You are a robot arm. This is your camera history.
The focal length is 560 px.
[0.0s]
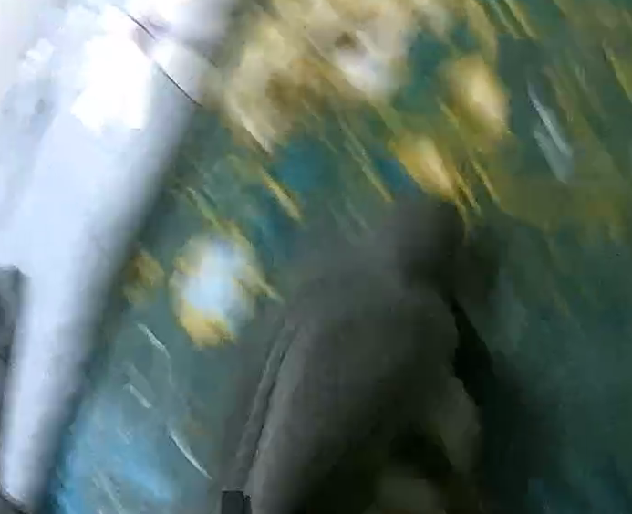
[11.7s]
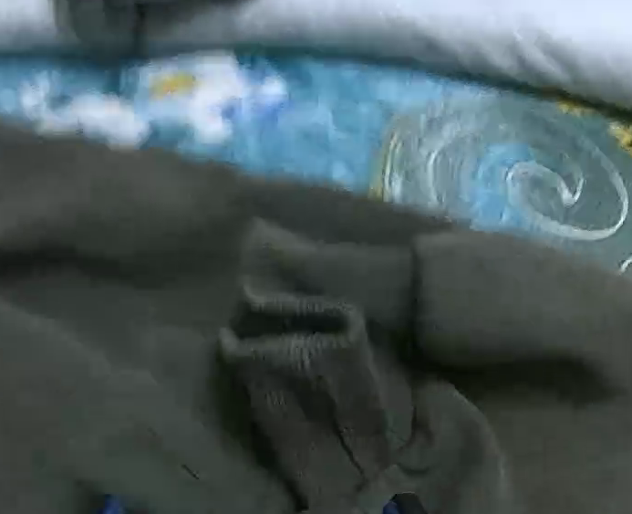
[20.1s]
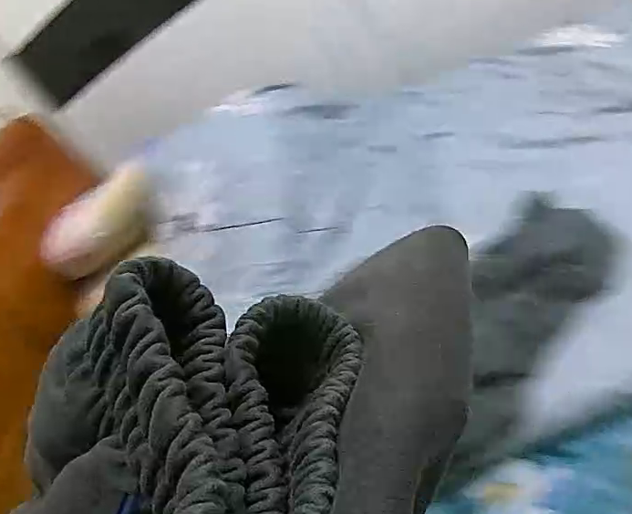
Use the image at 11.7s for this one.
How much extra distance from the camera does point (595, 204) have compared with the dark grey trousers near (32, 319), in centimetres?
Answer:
Compared with the dark grey trousers near (32, 319), point (595, 204) is farther from the lens by 9.5cm.
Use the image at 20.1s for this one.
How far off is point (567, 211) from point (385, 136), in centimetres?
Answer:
Measured in 3D, the distance from point (385, 136) to point (567, 211) is 67.7cm.
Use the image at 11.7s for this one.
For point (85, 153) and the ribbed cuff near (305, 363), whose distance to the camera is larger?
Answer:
Looking at point (85, 153) and the ribbed cuff near (305, 363), the one further back is point (85, 153).
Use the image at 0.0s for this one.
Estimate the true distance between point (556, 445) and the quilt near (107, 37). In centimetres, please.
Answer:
The distance of point (556, 445) from the quilt near (107, 37) is about 51.4cm.
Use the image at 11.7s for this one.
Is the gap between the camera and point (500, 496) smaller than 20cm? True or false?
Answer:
True
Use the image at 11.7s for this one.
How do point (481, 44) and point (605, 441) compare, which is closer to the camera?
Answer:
Between point (481, 44) and point (605, 441), the one that comes first in depth is point (605, 441).
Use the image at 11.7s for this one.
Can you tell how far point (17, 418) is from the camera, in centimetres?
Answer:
In camera coordinates, point (17, 418) has a depth of 16.2cm.
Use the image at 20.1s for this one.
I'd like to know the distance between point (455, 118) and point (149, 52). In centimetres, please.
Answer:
The direct distance between point (455, 118) and point (149, 52) works out to 105.5cm.
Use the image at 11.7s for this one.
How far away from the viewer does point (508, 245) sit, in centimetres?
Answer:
Seen from the camera, point (508, 245) lies at a depth of 18.1cm.
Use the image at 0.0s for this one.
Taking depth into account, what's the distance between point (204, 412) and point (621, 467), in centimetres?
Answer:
Between point (204, 412) and point (621, 467), the distance is 22.4cm.
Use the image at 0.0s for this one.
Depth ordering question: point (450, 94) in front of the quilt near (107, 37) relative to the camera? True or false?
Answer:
True
